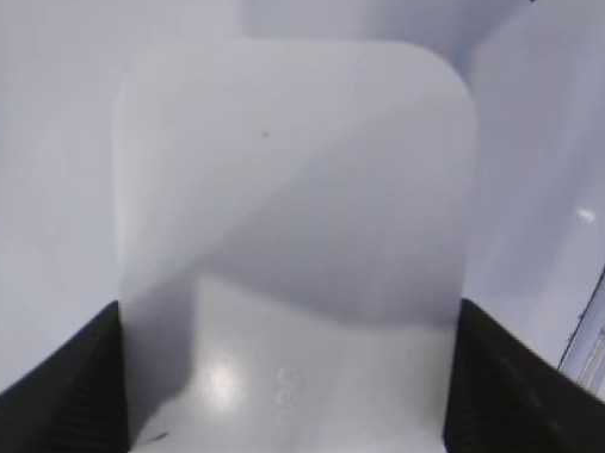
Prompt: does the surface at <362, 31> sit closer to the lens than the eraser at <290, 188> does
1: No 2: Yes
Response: 1: No

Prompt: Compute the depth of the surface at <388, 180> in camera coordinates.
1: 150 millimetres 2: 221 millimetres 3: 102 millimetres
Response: 3: 102 millimetres

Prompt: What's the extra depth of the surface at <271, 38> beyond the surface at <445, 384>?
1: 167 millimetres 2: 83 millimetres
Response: 2: 83 millimetres

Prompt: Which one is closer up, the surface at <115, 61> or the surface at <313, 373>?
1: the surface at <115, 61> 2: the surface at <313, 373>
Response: 2: the surface at <313, 373>

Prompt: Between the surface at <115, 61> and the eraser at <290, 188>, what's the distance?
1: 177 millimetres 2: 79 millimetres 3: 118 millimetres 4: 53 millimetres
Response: 3: 118 millimetres

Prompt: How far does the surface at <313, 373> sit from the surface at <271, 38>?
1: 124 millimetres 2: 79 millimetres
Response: 1: 124 millimetres

